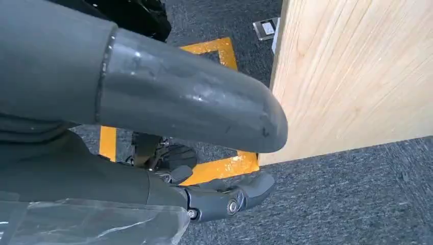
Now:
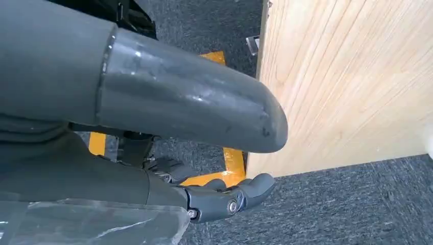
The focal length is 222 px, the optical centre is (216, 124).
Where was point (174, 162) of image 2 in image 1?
[186, 148]
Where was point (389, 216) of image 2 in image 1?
[403, 196]
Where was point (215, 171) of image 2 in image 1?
[226, 157]
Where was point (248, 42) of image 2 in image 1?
[256, 27]
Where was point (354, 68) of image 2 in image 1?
[377, 36]
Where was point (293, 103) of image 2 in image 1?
[311, 77]
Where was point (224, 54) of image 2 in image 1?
[231, 40]
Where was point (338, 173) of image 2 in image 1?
[351, 156]
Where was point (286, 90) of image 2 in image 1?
[306, 62]
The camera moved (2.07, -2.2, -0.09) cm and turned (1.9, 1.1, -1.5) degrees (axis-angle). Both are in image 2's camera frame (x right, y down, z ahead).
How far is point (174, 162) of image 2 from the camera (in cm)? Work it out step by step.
Match in image 1: (186, 148)
Lens distortion: small
Without the rotation = (186, 148) rotated by (-1.9, -1.1, 1.5) degrees = (181, 155)
Shift in x = 181 - 174 = 7 px, too small to triangulate
Estimated depth: about 72.8 cm
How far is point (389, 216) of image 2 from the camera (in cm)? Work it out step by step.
Match in image 1: (403, 196)
Lens distortion: small
Without the rotation = (403, 196) rotated by (-1.9, -1.1, 1.5) degrees = (396, 208)
Shift in y = 208 - 216 = -8 px, too small to triangulate
Estimated depth: about 61.6 cm
